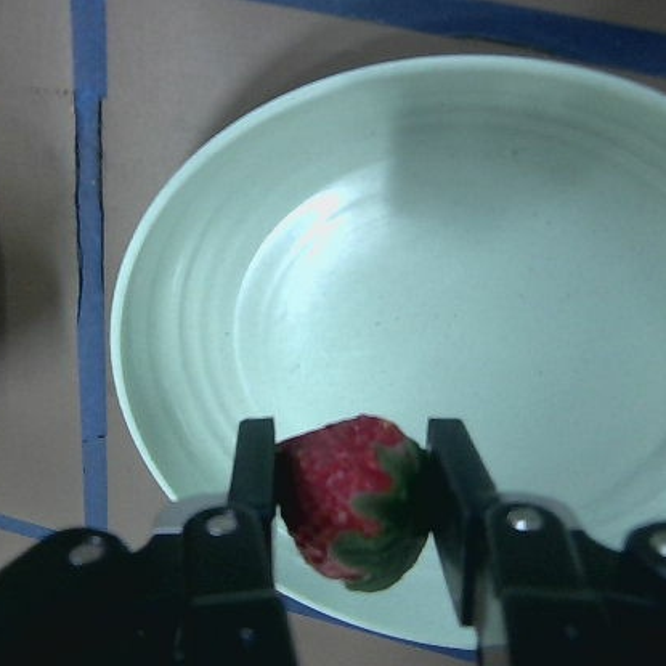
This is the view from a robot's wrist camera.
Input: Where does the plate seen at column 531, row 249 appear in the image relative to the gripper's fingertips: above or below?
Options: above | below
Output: above
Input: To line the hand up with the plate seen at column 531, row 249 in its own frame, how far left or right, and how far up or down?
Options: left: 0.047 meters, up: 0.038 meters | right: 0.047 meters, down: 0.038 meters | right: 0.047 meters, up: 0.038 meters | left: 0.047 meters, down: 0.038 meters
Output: right: 0.047 meters, up: 0.038 meters
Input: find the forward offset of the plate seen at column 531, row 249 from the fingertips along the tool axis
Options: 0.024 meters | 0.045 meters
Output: 0.045 meters
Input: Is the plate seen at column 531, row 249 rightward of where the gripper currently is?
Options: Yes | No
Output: Yes
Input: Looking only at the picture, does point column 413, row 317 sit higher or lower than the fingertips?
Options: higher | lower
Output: higher
